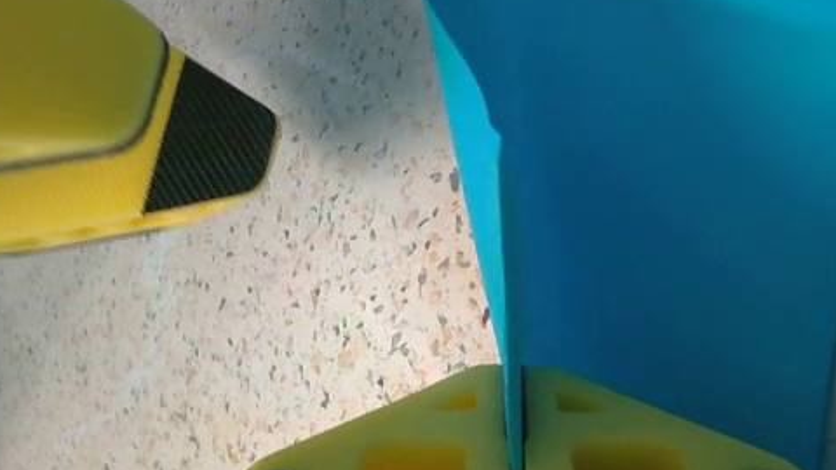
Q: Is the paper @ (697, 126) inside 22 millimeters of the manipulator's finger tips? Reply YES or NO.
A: NO
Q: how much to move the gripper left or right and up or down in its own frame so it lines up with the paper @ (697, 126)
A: right: 28 millimeters; up: 28 millimeters
